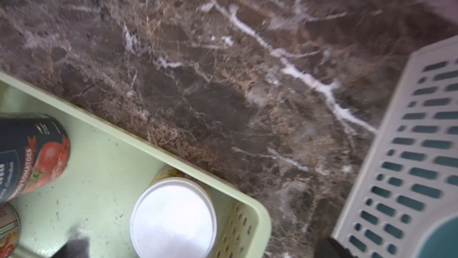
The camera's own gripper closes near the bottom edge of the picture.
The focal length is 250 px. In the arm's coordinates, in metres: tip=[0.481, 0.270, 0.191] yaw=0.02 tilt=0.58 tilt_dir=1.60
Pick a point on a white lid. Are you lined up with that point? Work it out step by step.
White lid: at (173, 225)
Where the gripper would land: (199, 196)
Gap right in the picture ≈ -0.019 m
Gap up in the picture ≈ -0.021 m
Picture right, in the arm's axes = (cos(yaw), sin(yaw)) = (cos(0.02), sin(0.02)) = (1.000, 0.020)
Picture up, in the arm's axes = (-sin(yaw), cos(yaw)) = (-0.020, 1.000)
Move = gap right · picture right + gap up · picture up = -0.019 · (1.000, 0.020) + (-0.021) · (-0.020, 1.000) = (-0.019, -0.021) m
New position = tip + move = (0.481, 0.270) + (-0.019, -0.021) = (0.462, 0.249) m
Distance to move = √((-0.019)² + (-0.021)²) = 0.028 m
Lined up (within 0.02 m)? 0.028 ≥ 0.02, so no
